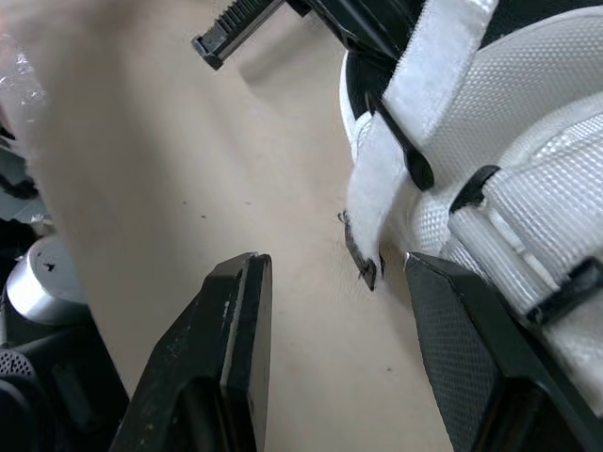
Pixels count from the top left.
[INFO] the spot at pixel (x=264, y=15) behind the spot at pixel (x=486, y=100) (depth): 5.5 cm
[INFO] distance from camera to the spot at pixel (x=49, y=126): 20.4 cm
[INFO] the spot at pixel (x=162, y=87) camera depth: 19.1 cm
[INFO] estimated 3D distance, the spot at pixel (x=49, y=126) to the spot at pixel (x=348, y=354): 20.2 cm
[INFO] closer: the spot at pixel (x=348, y=354) or the spot at pixel (x=486, y=83): the spot at pixel (x=486, y=83)
[INFO] 3D distance between the spot at pixel (x=486, y=100) and the spot at pixel (x=264, y=15): 9.7 cm
